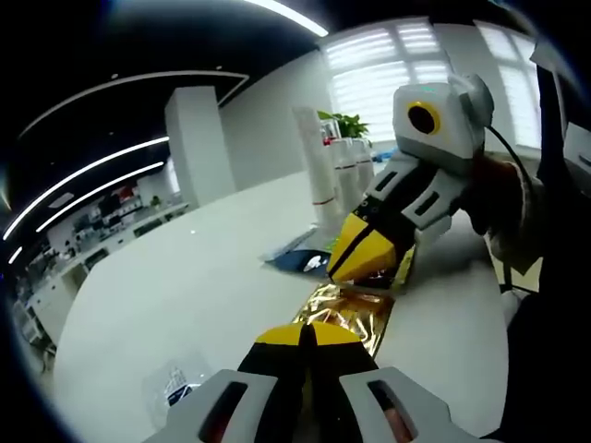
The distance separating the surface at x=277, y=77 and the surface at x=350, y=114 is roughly 1.44 metres.
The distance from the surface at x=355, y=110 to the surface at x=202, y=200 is 2.39 metres.
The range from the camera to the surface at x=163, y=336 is 0.13 metres.
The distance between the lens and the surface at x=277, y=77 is 2.38 metres.
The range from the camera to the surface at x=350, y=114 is 2.15 metres.
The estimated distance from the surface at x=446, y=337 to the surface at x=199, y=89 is 3.49 metres.
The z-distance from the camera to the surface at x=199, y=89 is 2.09 metres.
